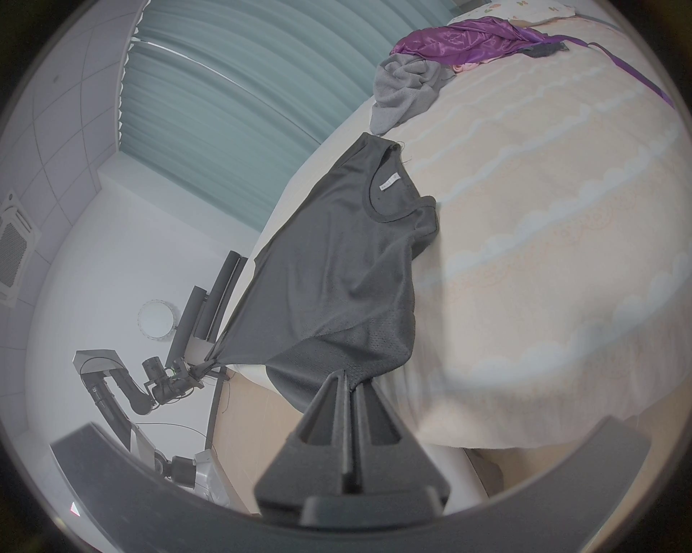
- measured depth of pixel (376, 185): 26.0 centimeters.
- lens-to-pixel (429, 426) distance: 9.3 centimeters.
- sensor-to-pixel (429, 348) distance: 11.7 centimeters.
- pixel (224, 419) z distance from camera: 162.2 centimeters.
- pixel (235, 177) range from camera: 182.5 centimeters.
- dist pixel (235, 177) to pixel (224, 419): 284.7 centimeters.
